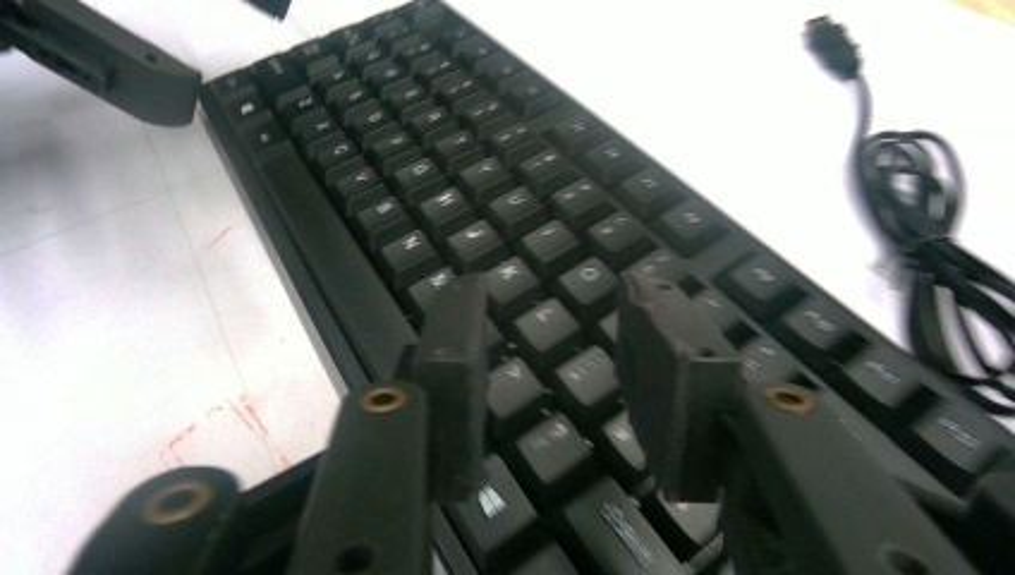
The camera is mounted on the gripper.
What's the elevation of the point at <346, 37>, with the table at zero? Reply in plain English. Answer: Relative to the table, the height of the point at <346, 37> is 1.8 cm.
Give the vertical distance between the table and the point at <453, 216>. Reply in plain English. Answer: Measured up from the table, the point at <453, 216> is at 2.1 cm.
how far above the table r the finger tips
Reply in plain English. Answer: The fingertips are 5.1 cm off the table.
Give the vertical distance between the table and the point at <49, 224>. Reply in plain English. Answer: The point at <49, 224> is 0.0 cm above the table.
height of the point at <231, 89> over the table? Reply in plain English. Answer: Measured up from the table, the point at <231, 89> is at 1.6 cm.
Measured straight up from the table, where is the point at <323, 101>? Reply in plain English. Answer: The point at <323, 101> is 1.5 cm above the table.
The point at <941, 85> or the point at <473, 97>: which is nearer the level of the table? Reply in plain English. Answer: Of the point at <941, 85> and the point at <473, 97>, the point at <941, 85> is lower.
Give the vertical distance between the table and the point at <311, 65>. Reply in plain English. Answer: Relative to the table, the height of the point at <311, 65> is 1.8 cm.
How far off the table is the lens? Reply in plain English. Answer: The camera is 14.6 cm above the table.
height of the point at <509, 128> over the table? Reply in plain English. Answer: Measured up from the table, the point at <509, 128> is at 2.2 cm.
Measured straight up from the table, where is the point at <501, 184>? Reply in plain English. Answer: Measured up from the table, the point at <501, 184> is at 2.1 cm.
